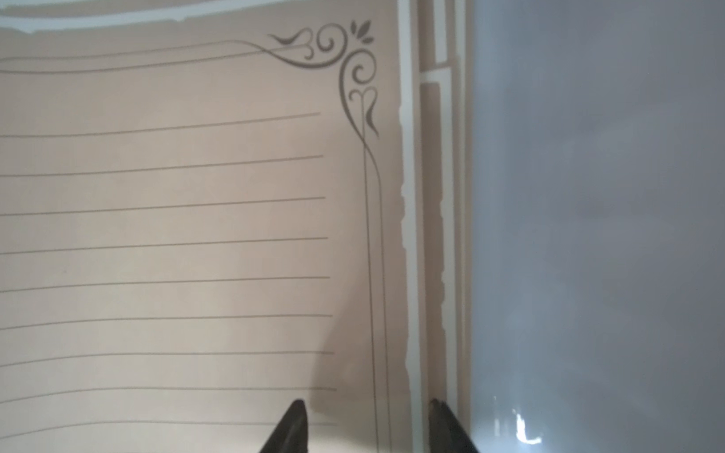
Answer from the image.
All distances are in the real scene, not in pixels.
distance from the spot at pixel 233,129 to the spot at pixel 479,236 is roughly 0.083 metres
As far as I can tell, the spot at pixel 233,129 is 0.097 metres from the camera.
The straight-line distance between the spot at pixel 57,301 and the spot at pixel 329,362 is 0.097 metres.
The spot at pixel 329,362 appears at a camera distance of 0.098 metres.
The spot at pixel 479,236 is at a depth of 0.091 metres.
